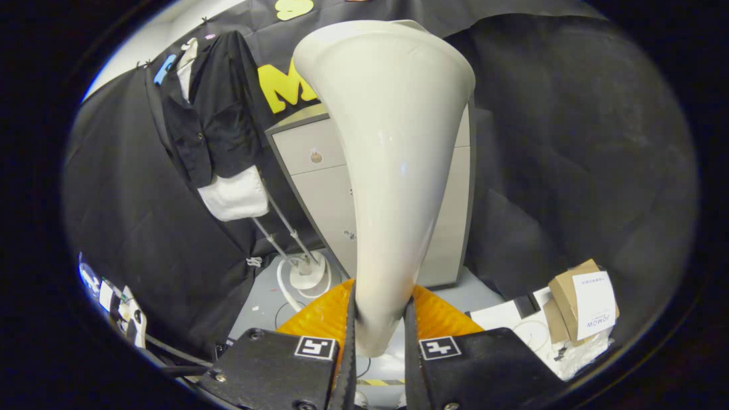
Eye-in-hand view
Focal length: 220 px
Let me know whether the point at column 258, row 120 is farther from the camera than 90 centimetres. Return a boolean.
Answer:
false
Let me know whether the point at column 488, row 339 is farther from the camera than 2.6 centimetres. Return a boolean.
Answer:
true
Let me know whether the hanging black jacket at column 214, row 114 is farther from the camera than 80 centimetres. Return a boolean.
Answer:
false
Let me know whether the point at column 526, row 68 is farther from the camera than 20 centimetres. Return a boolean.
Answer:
true
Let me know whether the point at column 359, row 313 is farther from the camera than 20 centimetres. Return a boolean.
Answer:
false
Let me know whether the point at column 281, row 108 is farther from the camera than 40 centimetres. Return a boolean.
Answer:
true
